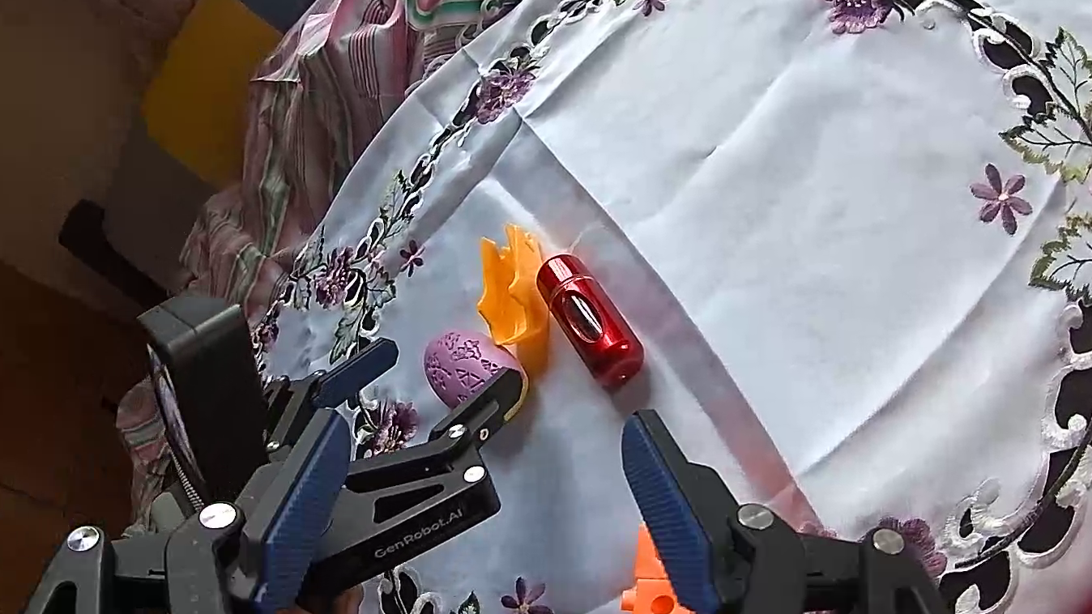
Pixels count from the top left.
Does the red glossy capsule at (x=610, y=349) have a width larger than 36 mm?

No

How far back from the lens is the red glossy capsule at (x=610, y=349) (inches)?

7.9

